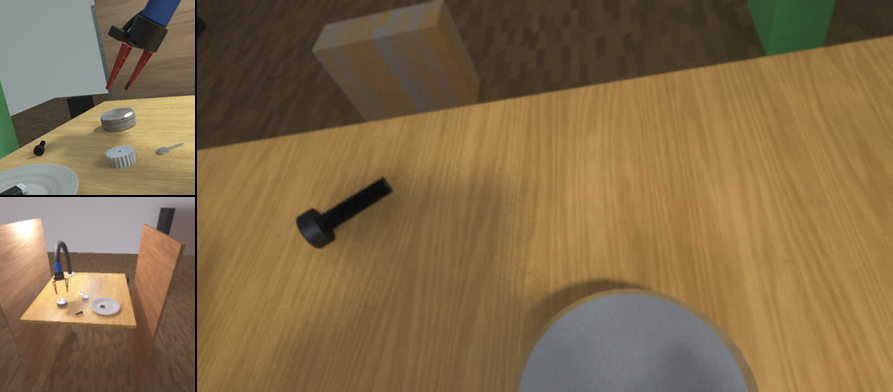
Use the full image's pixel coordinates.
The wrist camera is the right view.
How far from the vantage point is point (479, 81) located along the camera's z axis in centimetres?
177.1

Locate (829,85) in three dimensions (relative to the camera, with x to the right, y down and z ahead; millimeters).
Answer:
(156, -61, 253)

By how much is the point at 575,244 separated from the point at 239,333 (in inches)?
7.52

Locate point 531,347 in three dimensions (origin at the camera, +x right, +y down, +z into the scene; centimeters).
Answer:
(-0.5, 5.7, 17.4)

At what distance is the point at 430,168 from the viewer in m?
0.292

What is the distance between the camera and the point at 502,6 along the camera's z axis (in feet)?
6.748

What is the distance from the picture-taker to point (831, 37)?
1469 millimetres

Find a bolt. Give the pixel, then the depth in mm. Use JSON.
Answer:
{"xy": [342, 213], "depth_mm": 267}

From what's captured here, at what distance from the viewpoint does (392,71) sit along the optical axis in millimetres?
1573

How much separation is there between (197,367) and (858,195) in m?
0.345

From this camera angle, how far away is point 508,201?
0.261m

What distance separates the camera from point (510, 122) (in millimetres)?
298

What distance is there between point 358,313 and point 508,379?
92mm

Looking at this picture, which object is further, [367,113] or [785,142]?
[367,113]

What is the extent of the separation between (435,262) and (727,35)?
1.620 metres

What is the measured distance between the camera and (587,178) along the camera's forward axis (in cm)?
25.6

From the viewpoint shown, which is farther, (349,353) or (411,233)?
(411,233)

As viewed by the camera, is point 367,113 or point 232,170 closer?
point 232,170
